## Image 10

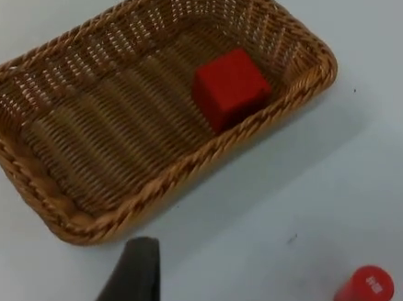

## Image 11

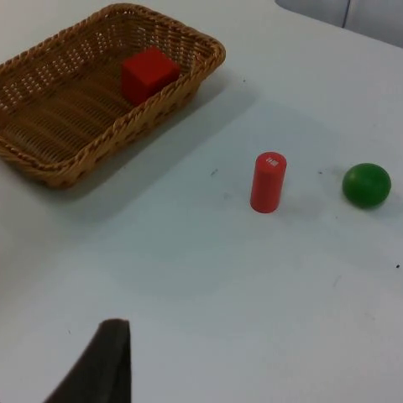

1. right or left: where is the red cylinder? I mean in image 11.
right
